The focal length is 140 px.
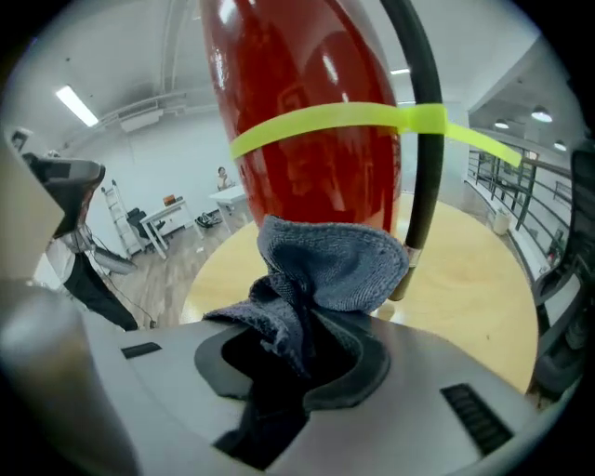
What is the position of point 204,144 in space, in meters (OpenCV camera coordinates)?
(-2.453, -2.475, 3.001)

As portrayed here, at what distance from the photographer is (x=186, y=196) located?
123.30 inches

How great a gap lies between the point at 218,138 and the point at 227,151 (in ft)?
1.39

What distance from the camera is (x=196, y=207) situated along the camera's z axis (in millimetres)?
3393

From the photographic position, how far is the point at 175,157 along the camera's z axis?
2.64m

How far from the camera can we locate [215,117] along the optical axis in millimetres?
2891

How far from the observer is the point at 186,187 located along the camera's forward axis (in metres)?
3.07

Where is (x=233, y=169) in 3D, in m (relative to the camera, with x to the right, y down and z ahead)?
(-1.826, -1.987, 3.776)

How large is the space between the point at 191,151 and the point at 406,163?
6.24 metres

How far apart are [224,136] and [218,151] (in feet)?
1.57

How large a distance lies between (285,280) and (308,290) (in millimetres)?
18

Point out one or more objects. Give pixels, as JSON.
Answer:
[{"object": "gripped cloth", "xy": [326, 271]}, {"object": "extinguisher", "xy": [307, 103]}]

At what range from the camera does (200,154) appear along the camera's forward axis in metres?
3.04

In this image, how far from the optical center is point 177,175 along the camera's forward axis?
2.82 metres

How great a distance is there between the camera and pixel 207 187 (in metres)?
3.45
